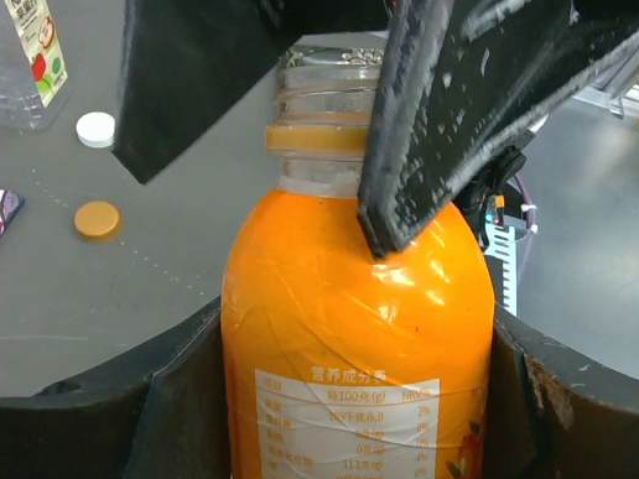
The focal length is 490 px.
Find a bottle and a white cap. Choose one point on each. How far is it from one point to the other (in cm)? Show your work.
Bottle: at (358, 347), depth ≈ 8.5 cm
White cap: at (95, 128), depth ≈ 50.5 cm
Offset in the image plane ≈ 30.1 cm
Depth offset = 50.5 − 8.5 = 42.0 cm
Total distance = √(offset in the image plane² + depth offset²) = √(30.1² + 42.0²) = 51.7 cm
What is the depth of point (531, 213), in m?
0.585
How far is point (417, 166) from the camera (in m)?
0.075
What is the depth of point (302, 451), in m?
0.091
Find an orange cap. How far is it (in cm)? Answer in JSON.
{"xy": [97, 220], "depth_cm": 45.1}
